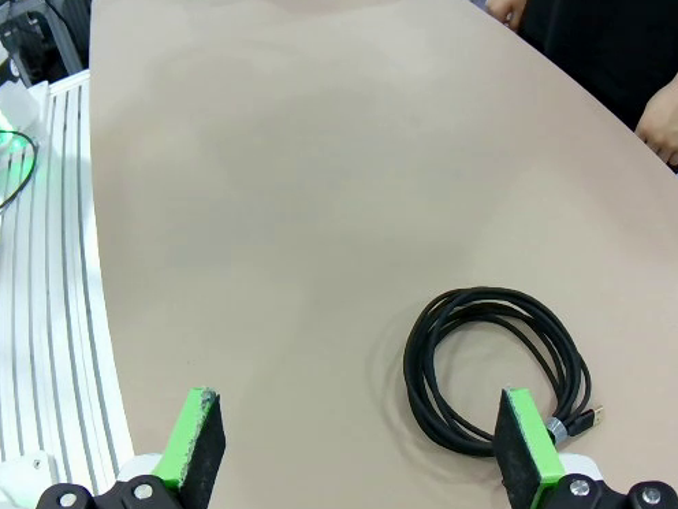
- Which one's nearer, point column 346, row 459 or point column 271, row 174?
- Point column 346, row 459
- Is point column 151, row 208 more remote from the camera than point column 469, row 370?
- Yes
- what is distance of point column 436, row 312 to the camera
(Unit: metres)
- 0.353 m
